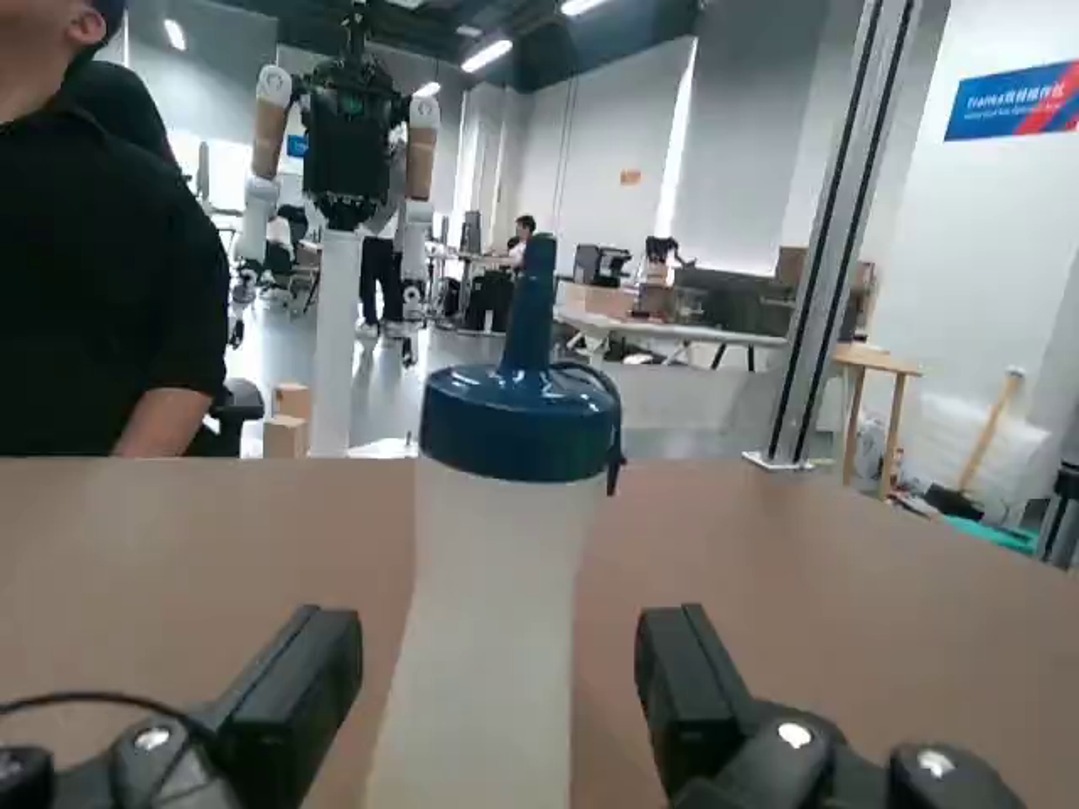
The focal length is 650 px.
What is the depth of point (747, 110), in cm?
498.9
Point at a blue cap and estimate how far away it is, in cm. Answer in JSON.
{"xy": [523, 420], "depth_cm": 15.8}
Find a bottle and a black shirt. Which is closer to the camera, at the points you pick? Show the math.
Bottle: at (518, 462), depth ≈ 16.0 cm
Black shirt: at (113, 268), depth ≈ 80.4 cm
Depths: 16.0 < 80.4
Answer: bottle
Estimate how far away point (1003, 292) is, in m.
2.989
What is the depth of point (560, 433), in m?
0.161
